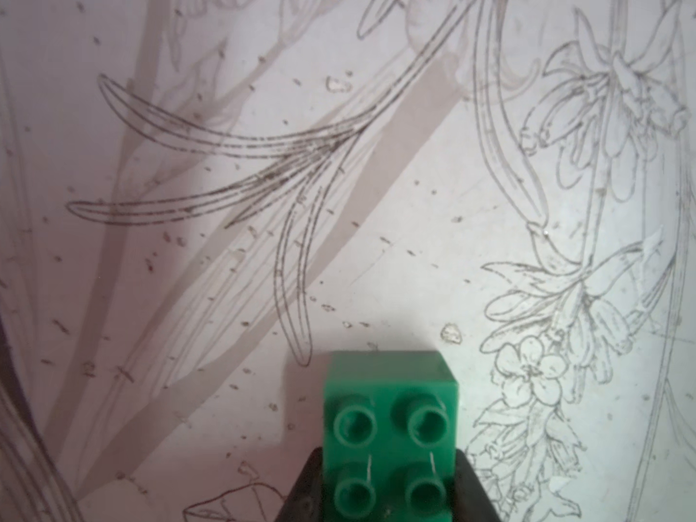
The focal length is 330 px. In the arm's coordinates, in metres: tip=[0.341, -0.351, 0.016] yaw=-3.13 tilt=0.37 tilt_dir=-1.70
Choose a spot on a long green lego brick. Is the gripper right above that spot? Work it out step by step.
Long green lego brick: at (390, 442)
Going straight down, the gripper lands at: (389, 468)
Gap right in the picture: about -0.001 m
Gap up in the picture: about 0.017 m
Picture right, in the arm's axes = (cos(yaw), sin(yaw)) = (cos(-3.13), sin(-3.13)) = (-1.000, -0.012)
Picture up, in the arm's axes = (-sin(yaw), cos(yaw)) = (0.012, -1.000)
Move = gap right * picture right + gap up * picture up = -0.001 * (-1.000, -0.012) + 0.017 * (0.012, -1.000) = (0.001, -0.017) m
Target = tip + move = (0.341, -0.351) + (0.001, -0.017) = (0.342, -0.368) m
Length of the move = sqrt(0.001^2 + (-0.017)^2) = 0.017 m
Lined up (within 0.02 m)? 0.017 < 0.02, so yes
